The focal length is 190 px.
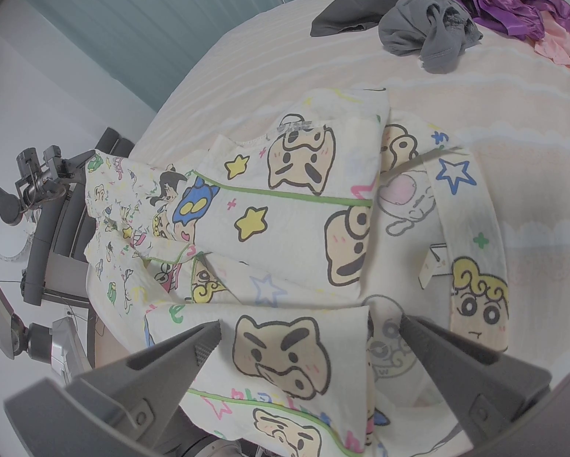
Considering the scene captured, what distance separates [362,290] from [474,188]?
0.298 ft

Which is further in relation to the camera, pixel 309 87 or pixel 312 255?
pixel 309 87

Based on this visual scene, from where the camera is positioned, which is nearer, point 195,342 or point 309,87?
point 195,342

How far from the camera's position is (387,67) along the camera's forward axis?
146mm

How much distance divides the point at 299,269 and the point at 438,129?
11.5 centimetres

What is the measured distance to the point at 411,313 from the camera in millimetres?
78

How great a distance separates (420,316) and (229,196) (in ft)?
0.44

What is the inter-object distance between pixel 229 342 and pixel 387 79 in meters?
0.24

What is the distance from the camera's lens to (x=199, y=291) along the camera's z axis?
13.0 centimetres

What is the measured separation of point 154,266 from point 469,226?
258 mm

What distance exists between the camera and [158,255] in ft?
0.59

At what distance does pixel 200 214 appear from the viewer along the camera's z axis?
14.0 centimetres

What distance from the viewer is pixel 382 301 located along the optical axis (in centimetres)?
8.8

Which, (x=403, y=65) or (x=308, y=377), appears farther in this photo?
(x=403, y=65)

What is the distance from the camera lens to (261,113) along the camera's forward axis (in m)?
0.20

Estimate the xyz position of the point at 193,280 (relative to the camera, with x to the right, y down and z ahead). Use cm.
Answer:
(-7.1, 3.9, 13.8)

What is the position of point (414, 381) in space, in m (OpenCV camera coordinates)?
(0.062, 0.077, 0.065)

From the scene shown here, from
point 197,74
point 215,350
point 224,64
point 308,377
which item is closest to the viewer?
point 308,377

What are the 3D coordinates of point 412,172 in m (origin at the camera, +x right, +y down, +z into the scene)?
(0.080, -0.036, 0.102)

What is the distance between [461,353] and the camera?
0.04 meters

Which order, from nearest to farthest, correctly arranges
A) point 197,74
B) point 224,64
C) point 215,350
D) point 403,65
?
point 215,350
point 403,65
point 224,64
point 197,74

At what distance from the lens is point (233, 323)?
3.51 inches

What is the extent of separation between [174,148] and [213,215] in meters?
0.26
